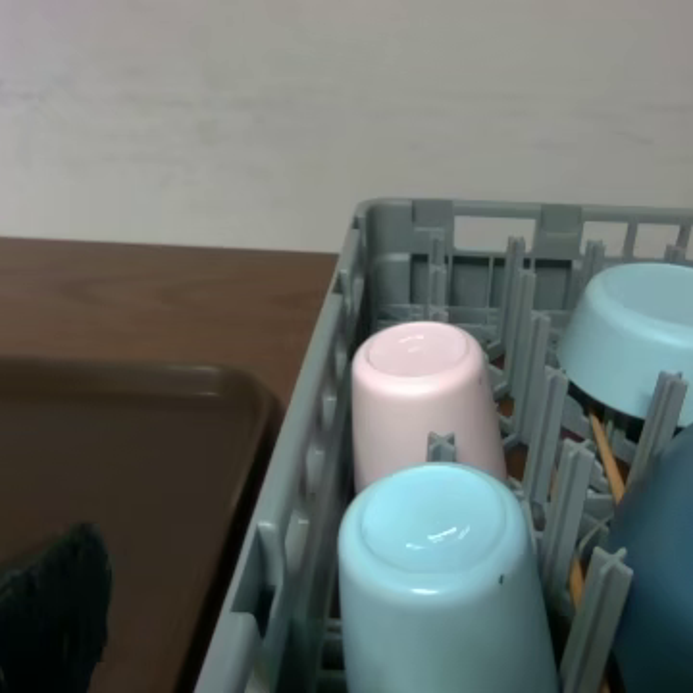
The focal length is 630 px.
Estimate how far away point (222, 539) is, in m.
0.309
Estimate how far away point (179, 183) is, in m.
0.602
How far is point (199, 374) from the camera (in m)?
0.414
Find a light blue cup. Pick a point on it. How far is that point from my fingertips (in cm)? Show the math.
Where the fingertips would meet: at (401, 573), depth ≈ 9.5 cm
Light blue cup: at (439, 584), depth ≈ 16.7 cm
Ahead = object depth - fingertip depth = 16.7 - 9.5 = 7.2 cm
Right of the fingertips ≈ 1.0 cm
Down from the fingertips ≈ 2.9 cm
Distance = sqrt(ahead^2 + right^2 + down^2) = sqrt(7.2^2 + 1.0^2 + 2.9^2) = 7.8 cm
